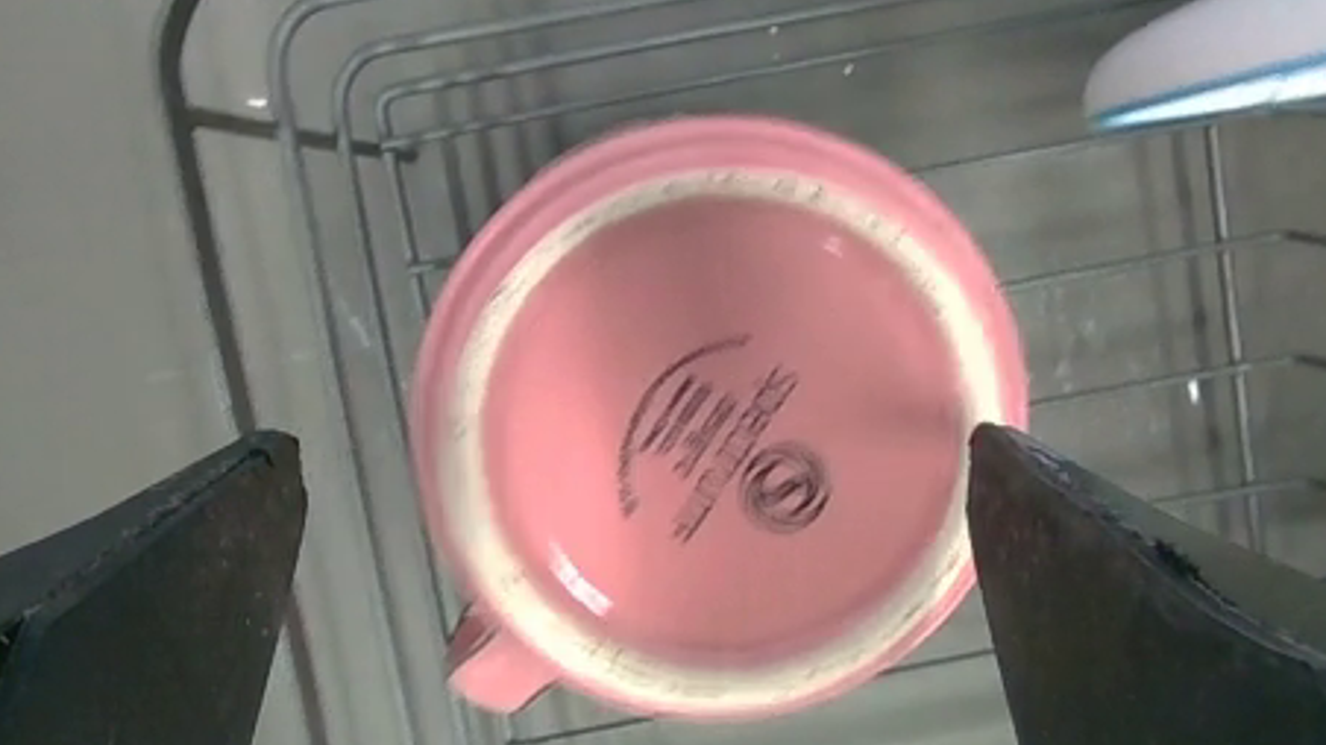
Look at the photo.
Would you mind estimating how wide the pink cup is in inches?
Answer: 3.3
distance from camera to the pink cup in inches?
Answer: 6.1
